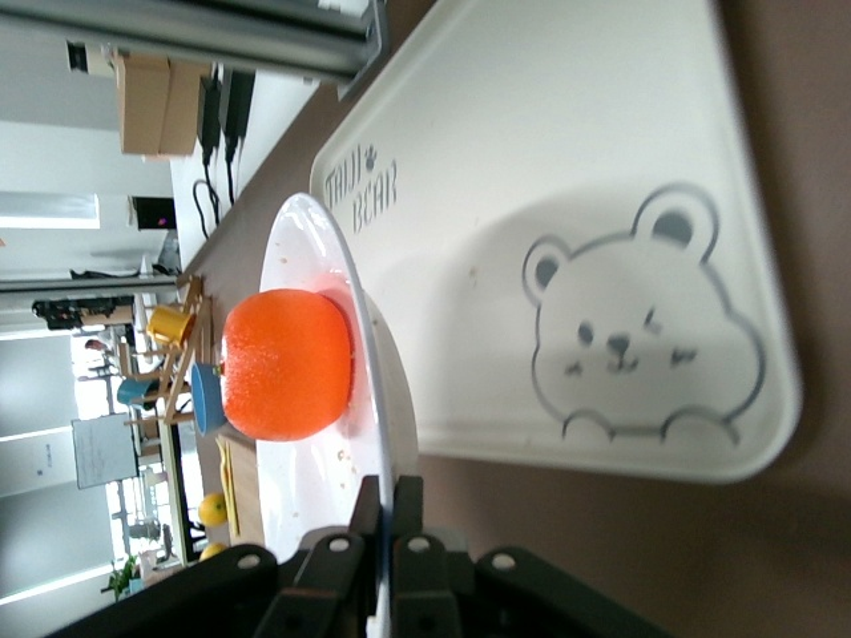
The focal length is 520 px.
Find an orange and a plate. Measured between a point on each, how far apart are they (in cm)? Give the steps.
Orange: pixel (285, 339), depth ≈ 21.1 cm
Plate: pixel (309, 477), depth ≈ 24.9 cm
Gap across the image ≈ 6.8 cm
Depth gap = 24.9 − 21.1 = 3.8 cm
Straight-line distance = √(gap across the image² + depth gap²) = √(6.8² + 3.8²) = 7.8 cm
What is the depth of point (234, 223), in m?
0.798
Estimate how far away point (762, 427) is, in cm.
17.6
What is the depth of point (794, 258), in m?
0.167
